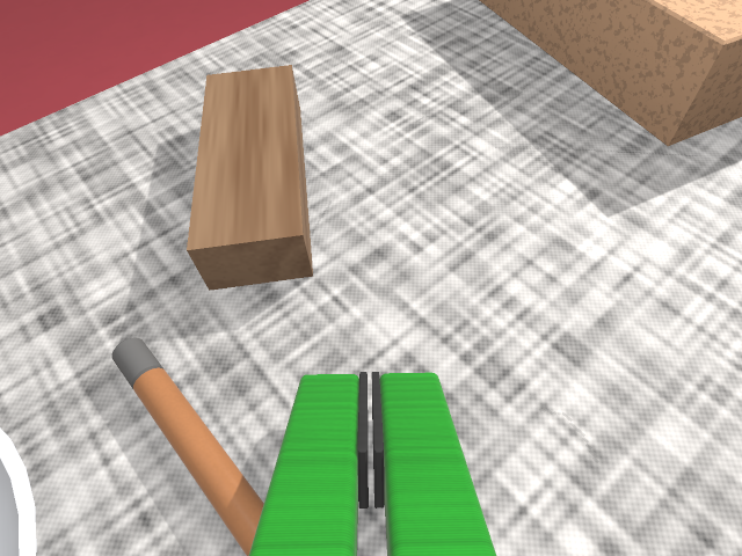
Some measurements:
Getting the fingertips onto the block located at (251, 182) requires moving 0.03 metres to the left, 0.05 metres up and 0.04 metres forward.
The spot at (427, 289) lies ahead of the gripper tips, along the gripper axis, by 0.03 metres.
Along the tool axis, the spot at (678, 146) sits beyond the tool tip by 0.07 metres.
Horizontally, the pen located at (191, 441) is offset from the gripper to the left.
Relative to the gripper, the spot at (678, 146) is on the right.
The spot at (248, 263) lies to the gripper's left.
